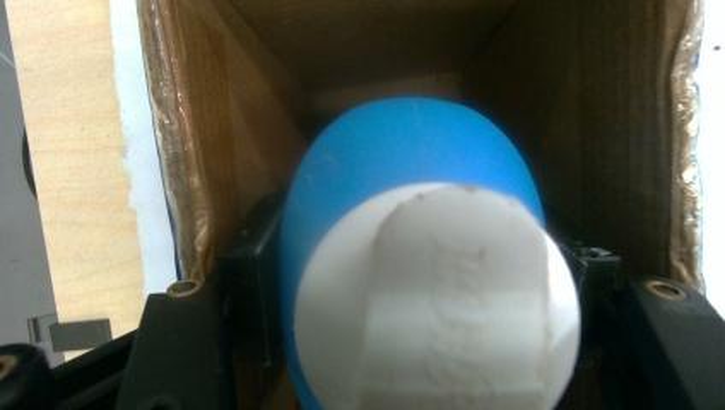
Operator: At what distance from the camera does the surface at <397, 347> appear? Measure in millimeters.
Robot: 59 mm.
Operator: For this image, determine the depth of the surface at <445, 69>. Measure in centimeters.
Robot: 21.2 cm.
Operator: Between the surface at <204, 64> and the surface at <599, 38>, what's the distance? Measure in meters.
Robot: 0.093 m.
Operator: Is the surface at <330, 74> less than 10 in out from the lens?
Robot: Yep.
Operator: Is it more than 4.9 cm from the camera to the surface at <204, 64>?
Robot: Yep.
